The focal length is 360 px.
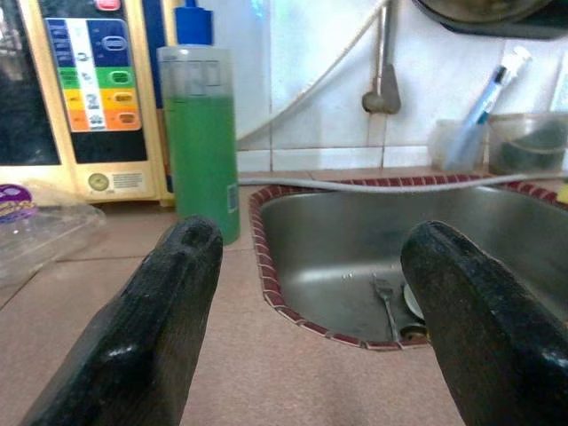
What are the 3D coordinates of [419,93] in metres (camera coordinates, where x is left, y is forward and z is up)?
(-0.210, 0.565, 0.185)

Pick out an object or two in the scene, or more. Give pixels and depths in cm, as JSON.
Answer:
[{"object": "fork", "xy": [385, 295], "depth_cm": 51.5}]

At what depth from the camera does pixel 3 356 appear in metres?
0.203

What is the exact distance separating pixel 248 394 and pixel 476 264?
14.3 cm

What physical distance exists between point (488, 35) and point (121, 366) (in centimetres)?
66.9

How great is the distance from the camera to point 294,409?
170 millimetres

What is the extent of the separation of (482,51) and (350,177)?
289 millimetres

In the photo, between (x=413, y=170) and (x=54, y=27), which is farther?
(x=413, y=170)

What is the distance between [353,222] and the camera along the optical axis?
1.725 feet

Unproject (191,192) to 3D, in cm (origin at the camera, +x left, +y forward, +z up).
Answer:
(8.1, 30.3, 1.5)

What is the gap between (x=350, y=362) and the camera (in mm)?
198

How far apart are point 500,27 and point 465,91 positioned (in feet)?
0.319

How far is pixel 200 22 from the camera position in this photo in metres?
0.272

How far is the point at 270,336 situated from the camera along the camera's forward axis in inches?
8.54

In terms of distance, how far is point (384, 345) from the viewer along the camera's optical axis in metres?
0.210

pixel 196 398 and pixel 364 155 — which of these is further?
pixel 364 155

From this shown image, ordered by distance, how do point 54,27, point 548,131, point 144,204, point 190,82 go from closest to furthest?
point 190,82 → point 54,27 → point 144,204 → point 548,131

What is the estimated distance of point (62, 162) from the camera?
0.349 meters
